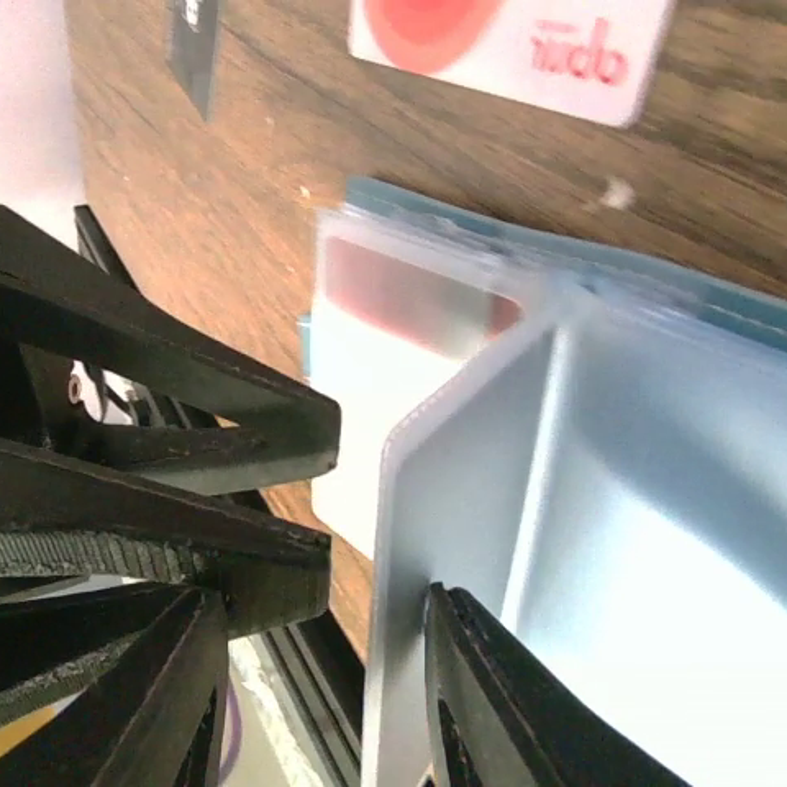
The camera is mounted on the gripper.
A vertical partition drawn in the image halfway between the black card at (194, 28) and the red VIP card at (576, 58) splits the picture in two. Which part holds the red VIP card at (576, 58): left or right?
=> Right.
If the black card at (194, 28) is towed to the left on screen, is it being pulled toward the red VIP card at (576, 58)?
=> No.
If the red VIP card at (576, 58) and the black card at (194, 28) swapped places, would the red VIP card at (576, 58) look bigger to the camera afterward?
=> No.
